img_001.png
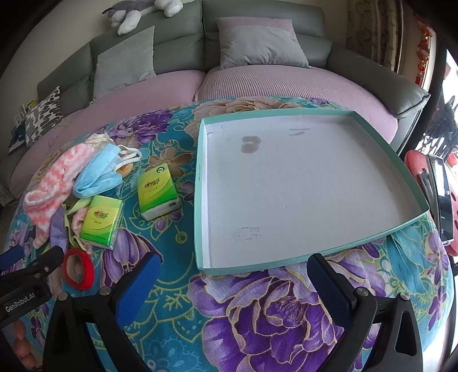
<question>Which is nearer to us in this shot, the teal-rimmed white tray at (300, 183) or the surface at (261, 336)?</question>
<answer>the surface at (261, 336)</answer>
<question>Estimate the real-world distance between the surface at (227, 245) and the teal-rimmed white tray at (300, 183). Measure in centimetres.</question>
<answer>roughly 11.1 cm</answer>
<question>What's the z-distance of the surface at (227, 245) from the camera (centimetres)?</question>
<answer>roughly 16.8 cm</answer>
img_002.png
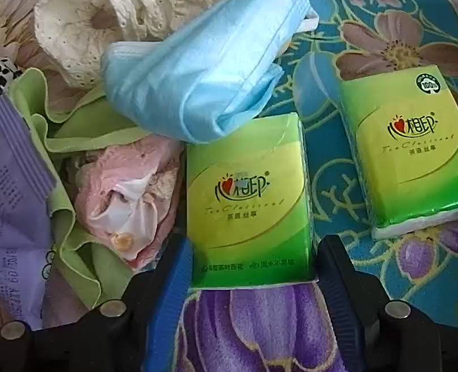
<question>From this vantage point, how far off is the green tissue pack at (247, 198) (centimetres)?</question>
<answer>roughly 12.0 cm</answer>
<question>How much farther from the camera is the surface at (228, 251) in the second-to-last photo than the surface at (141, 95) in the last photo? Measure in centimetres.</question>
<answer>5.6 cm</answer>
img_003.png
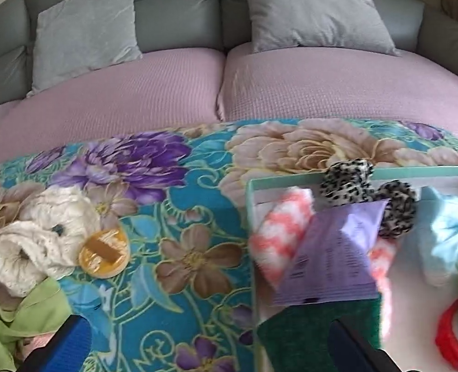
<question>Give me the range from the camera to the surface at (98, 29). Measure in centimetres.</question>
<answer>roughly 70.5 cm</answer>
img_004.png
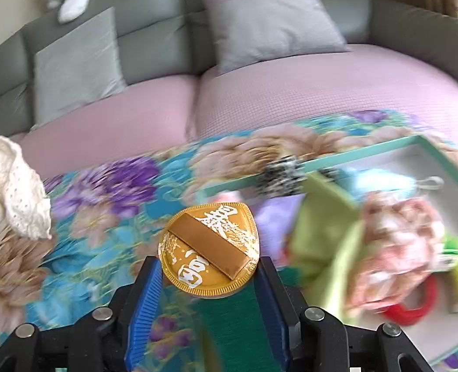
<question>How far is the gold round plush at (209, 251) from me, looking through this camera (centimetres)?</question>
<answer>roughly 11.8 cm</answer>
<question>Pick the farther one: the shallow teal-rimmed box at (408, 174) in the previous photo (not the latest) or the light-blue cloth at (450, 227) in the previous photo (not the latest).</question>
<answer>the shallow teal-rimmed box</answer>
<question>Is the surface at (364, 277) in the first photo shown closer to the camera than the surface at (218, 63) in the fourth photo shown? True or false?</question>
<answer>true</answer>
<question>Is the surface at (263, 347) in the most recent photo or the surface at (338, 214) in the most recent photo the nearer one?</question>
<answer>the surface at (263, 347) in the most recent photo</answer>
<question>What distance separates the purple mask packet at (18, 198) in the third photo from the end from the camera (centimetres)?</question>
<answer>roughly 10.8 cm</answer>
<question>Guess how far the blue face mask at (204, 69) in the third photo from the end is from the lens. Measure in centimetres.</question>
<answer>roughly 11.0 cm</answer>
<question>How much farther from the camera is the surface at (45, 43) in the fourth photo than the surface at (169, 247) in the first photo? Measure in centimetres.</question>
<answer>67.4 cm</answer>
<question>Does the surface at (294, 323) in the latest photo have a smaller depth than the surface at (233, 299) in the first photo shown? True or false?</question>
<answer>true</answer>
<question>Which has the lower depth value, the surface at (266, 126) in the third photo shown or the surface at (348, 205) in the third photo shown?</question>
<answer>the surface at (348, 205) in the third photo shown</answer>
